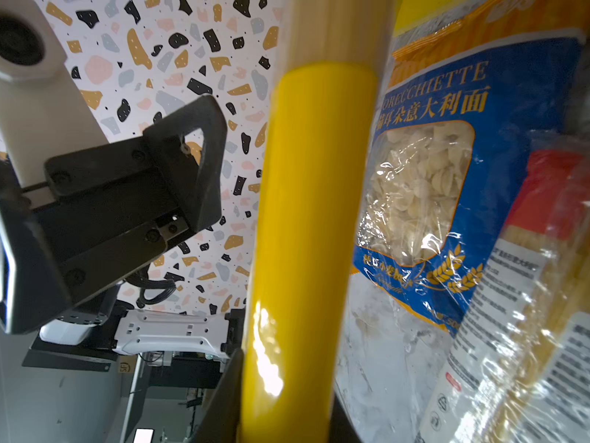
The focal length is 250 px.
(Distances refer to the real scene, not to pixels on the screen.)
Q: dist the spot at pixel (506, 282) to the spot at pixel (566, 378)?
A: Just about 4.7 centimetres.
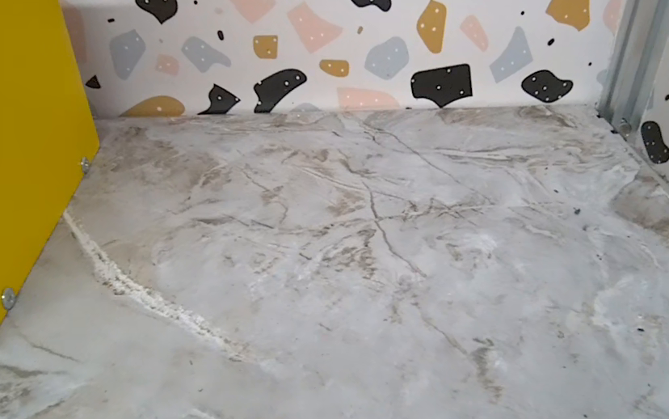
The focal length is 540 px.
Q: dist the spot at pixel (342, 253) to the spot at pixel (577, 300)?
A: Just about 13.0 centimetres.
